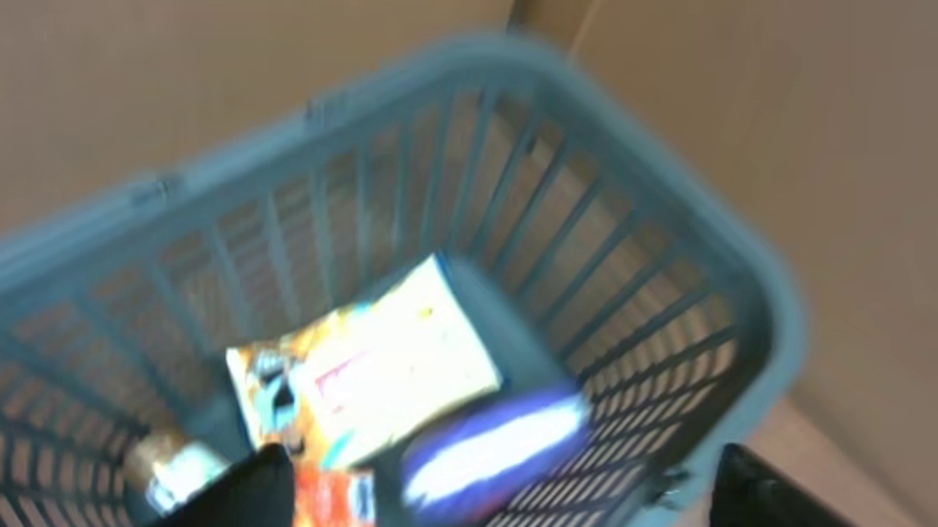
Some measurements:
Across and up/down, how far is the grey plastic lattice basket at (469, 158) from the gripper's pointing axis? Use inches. Go 0.8 inches left and 1.9 inches down.
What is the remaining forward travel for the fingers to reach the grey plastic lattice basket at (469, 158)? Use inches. I'd say 15.5 inches.
